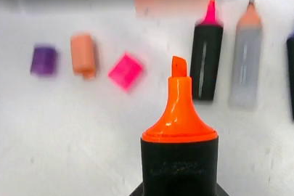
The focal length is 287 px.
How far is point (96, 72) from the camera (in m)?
0.301
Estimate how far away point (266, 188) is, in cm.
24.6
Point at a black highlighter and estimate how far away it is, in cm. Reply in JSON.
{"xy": [179, 178], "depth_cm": 10.0}
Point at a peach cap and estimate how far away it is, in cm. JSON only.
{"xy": [83, 54], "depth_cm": 29.1}
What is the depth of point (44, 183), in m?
0.303
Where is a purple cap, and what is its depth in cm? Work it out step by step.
Position in the image: (44, 59)
Opposite edges: (43, 76), (46, 45)
Size in pixels = √((46 − 43)² + (76 − 45)²) = 31 px
Physical size ≈ 3.5 cm
Distance = focal length × physical size ÷ size in pixels = 287 × 3.5 ÷ 31 = 32.4 cm
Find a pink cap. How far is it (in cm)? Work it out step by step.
Position in the image: (125, 71)
Opposite edges: (117, 83), (136, 59)
Size in pixels = √((136 − 117)² + (83 − 59)²) = 31 px
Physical size ≈ 3.0 cm
Distance = focal length × physical size ÷ size in pixels = 287 × 3.0 ÷ 31 = 27.8 cm
